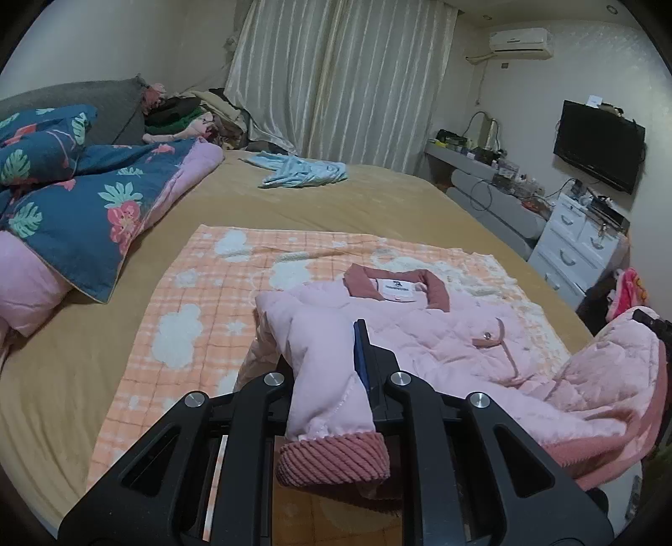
How far is the light blue garment at <302, 174> from where the picture was taken in meters?

The distance between the camera and the light blue garment at <302, 174> comes out to 1.098 m.

For this image, determine the depth of the surface at <318, 322>. (Unit: meters)

Along the camera's viewing axis, the surface at <318, 322> is 0.096 m out.

Estimate how far the pink quilted jacket at <437, 332> lies from the light blue garment at <302, 174> in the physical scene. (Unit: meters)

The direct distance between the light blue garment at <302, 174> and the pink quilted jacket at <437, 332> works out to 0.937 m.

